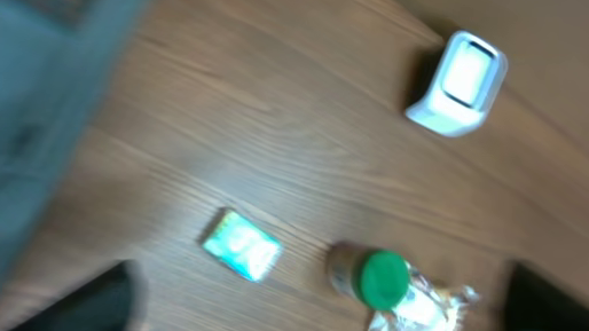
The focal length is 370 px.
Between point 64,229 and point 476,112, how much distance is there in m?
0.528

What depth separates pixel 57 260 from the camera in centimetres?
37.5

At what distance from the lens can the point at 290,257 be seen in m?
0.469

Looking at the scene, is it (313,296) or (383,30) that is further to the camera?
(383,30)

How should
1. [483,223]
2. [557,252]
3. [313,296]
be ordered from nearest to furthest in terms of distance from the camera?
[313,296]
[483,223]
[557,252]

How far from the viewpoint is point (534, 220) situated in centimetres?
64.5

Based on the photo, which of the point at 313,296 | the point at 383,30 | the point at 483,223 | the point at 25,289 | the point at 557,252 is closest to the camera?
the point at 25,289

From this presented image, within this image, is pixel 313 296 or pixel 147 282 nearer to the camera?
pixel 147 282

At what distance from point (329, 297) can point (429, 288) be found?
0.162 m

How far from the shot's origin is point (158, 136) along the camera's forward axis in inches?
16.51

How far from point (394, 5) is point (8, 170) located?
559 millimetres

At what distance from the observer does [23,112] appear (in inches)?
13.91

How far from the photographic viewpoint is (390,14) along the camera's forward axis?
558 millimetres

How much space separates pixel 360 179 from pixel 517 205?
0.316 meters

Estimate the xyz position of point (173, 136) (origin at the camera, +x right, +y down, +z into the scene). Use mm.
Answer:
(-138, -33, 425)

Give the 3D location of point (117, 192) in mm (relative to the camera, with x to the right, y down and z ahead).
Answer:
(-189, 29, 399)

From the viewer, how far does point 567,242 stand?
67.5 cm

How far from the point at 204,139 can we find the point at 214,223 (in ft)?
0.327

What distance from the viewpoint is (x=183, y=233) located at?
42.2 centimetres

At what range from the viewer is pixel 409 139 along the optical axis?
554 mm

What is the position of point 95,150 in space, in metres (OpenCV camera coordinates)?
(-0.211, -0.016, 0.394)

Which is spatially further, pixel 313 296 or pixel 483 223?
pixel 483 223

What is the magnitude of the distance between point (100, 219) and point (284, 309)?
23.6cm
